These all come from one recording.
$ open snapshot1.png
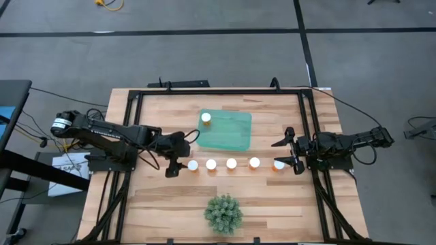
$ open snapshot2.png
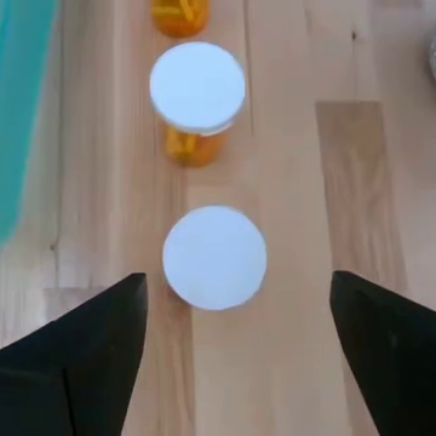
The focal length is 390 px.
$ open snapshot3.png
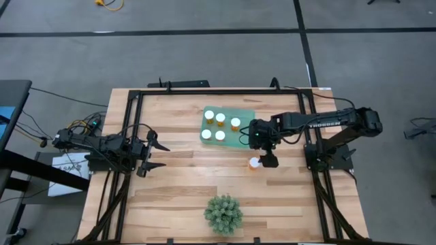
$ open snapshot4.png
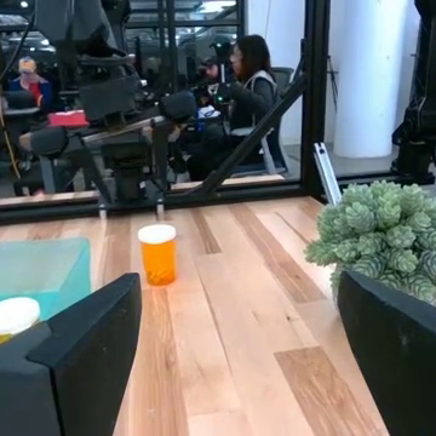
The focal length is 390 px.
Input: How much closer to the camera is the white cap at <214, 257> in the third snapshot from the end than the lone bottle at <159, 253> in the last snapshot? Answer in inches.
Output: 12.0 inches
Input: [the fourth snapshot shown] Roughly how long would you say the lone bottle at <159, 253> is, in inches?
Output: approx. 3.0 inches
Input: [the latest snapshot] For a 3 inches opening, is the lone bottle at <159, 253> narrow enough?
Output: yes
